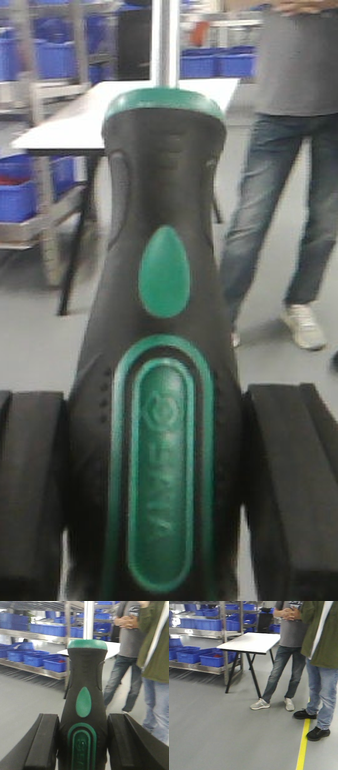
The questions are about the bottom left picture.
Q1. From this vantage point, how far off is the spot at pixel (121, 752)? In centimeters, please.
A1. I'd estimate 8.3 centimeters.

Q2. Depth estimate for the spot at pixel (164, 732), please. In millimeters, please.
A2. The spot at pixel (164, 732) sits about 1494 millimeters away.

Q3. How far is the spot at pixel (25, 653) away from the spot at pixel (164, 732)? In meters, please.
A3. 2.782 meters

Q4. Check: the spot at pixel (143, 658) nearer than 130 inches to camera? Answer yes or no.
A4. Yes.

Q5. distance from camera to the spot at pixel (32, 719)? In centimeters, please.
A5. Around 207.4 centimeters.

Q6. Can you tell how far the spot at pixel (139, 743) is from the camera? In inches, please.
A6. Around 3.3 inches.

